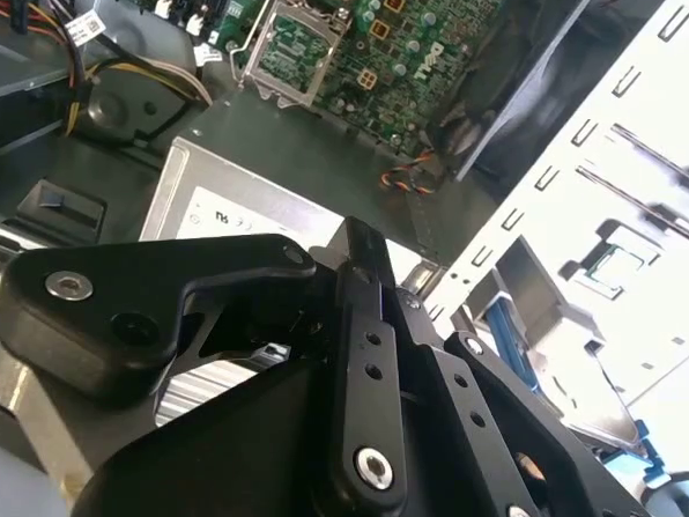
Prompt: What's the camera's distance to pixel (684, 340), in metres? Number only.
Response: 0.461

Prompt: What's the camera's distance to pixel (538, 338), in metres? Number only.
Response: 0.279

Prompt: What's the camera's distance to pixel (462, 296), in metres? Number only.
Response: 0.224

Prompt: What's the camera's distance to pixel (336, 390), in metres? Number only.
Response: 0.074

Prompt: What's the camera's distance to pixel (185, 12), in metres? Number only.
Response: 0.289

Prompt: What's the camera's distance to pixel (558, 283), in metres? Number only.
Response: 0.415

Prompt: How far away does pixel (498, 229) sit from the point where this was shot, in metres? Number only.
Response: 0.204

